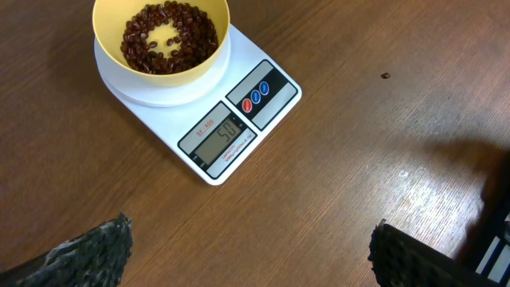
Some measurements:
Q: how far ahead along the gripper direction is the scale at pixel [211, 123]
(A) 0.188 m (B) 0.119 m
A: (A)
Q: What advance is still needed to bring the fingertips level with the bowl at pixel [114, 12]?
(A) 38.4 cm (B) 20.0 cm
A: (B)
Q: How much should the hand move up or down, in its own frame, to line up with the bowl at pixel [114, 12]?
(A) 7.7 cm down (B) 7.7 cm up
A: (B)
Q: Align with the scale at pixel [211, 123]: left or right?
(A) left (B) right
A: (A)
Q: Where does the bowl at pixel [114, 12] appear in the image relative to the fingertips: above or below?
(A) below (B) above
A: (B)
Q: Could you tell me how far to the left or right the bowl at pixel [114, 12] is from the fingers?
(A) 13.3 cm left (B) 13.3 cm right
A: (A)
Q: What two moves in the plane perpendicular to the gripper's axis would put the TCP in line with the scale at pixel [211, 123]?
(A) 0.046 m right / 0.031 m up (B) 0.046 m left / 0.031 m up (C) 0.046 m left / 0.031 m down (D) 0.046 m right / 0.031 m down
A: (C)
